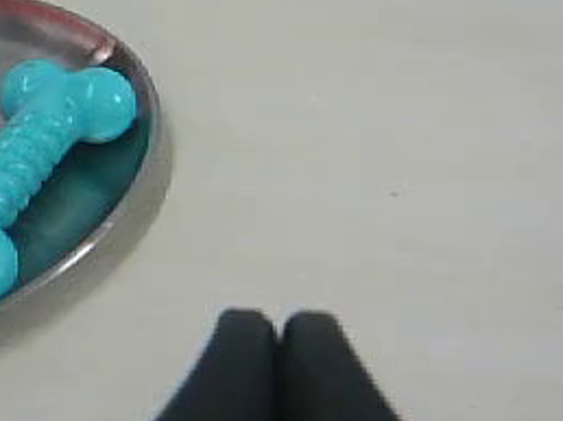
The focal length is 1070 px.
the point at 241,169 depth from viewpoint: 17in
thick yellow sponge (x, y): not visible
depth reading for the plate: 17in
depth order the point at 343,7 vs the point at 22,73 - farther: the point at 343,7
